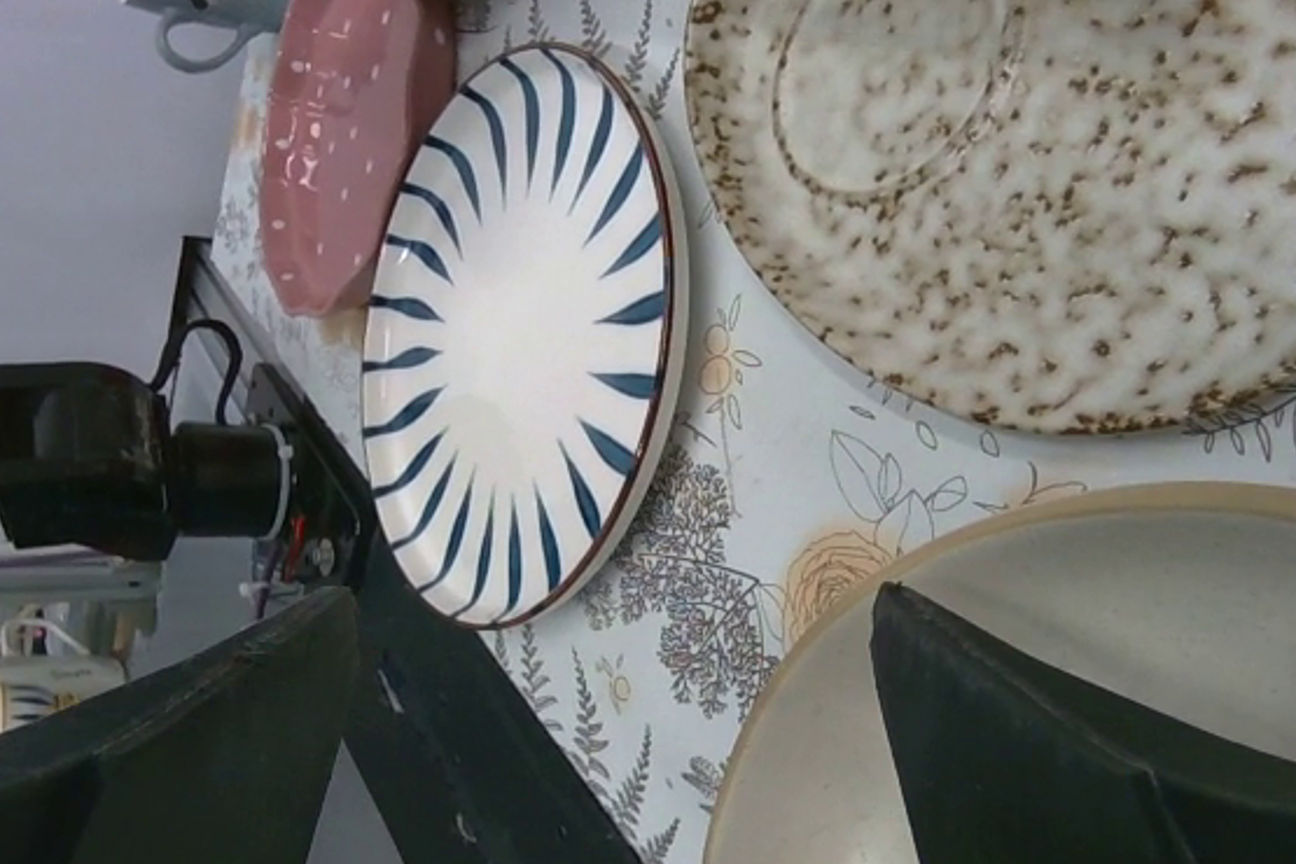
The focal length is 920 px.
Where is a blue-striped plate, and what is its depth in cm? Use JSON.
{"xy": [531, 300], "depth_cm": 32.2}
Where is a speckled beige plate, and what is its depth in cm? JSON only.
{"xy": [1044, 164], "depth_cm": 18.1}
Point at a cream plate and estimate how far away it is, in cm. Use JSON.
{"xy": [1206, 603], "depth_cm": 13.7}
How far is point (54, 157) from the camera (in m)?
0.635
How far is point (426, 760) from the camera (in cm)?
38.7
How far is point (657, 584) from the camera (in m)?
0.276
